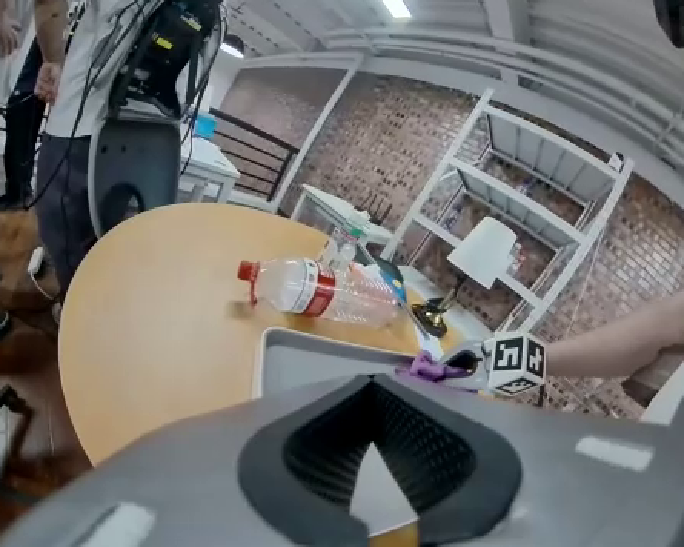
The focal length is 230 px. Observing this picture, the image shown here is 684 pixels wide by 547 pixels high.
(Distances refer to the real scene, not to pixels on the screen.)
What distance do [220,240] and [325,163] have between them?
256.1 centimetres

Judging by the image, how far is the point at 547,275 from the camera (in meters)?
1.299

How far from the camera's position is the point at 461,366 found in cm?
39.4

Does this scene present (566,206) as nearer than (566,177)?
No

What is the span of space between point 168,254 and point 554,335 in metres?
2.159

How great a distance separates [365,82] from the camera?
93.90 inches

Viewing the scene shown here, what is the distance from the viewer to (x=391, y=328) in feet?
1.866

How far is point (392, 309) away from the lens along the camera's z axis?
1.693ft

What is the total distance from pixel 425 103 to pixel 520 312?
7.112 feet

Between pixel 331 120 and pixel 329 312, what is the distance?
305.1cm

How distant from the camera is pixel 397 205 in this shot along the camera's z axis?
2131 mm

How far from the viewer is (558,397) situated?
3.944 feet

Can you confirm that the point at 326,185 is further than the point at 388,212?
Yes

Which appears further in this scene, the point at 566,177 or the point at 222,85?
the point at 222,85

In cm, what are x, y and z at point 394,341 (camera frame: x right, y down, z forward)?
(12.0, 16.0, 52.0)

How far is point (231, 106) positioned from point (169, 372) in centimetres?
603.0

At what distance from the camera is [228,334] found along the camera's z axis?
1.026 ft

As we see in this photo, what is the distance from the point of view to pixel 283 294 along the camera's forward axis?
378mm

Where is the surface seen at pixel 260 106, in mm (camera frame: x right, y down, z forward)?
(-1564, -3054, 3642)

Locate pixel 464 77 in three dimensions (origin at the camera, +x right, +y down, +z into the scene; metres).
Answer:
(1.167, -1.934, 1.657)

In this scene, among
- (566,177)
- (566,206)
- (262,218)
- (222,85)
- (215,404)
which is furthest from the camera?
(222,85)

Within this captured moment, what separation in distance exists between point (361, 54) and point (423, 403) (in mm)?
3705

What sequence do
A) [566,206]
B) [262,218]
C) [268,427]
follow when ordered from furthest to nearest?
[566,206]
[262,218]
[268,427]
